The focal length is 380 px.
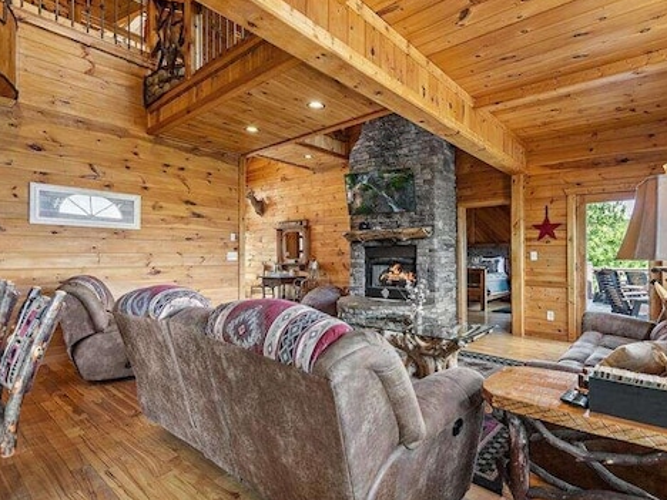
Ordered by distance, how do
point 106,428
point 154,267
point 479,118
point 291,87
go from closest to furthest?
point 106,428, point 291,87, point 479,118, point 154,267

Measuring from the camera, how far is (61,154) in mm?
4239

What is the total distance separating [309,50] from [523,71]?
2.05 m

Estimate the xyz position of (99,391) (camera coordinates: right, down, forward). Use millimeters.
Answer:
(-1954, 1193, 3340)

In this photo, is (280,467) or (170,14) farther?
(170,14)

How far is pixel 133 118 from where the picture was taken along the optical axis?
4.69m

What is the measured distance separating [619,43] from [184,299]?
3463mm

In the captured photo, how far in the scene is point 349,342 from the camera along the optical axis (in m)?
1.11

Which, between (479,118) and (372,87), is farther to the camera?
(479,118)

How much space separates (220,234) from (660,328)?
4.97 metres

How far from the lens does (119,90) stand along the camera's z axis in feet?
15.1

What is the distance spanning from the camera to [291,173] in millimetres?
8043

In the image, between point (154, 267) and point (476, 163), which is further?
point (476, 163)

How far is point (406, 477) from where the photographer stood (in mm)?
1252

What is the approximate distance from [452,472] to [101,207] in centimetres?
448

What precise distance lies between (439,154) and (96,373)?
501cm

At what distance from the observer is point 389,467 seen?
119 cm

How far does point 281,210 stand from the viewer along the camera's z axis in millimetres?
8229

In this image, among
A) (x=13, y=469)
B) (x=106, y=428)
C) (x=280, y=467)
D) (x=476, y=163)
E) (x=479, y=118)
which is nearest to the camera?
(x=280, y=467)

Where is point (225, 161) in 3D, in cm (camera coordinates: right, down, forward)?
(-150, -124, 557)

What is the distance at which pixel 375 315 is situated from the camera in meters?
4.65

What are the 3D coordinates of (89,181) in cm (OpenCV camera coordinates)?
(-264, -74, 442)

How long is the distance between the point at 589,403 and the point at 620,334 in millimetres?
2477
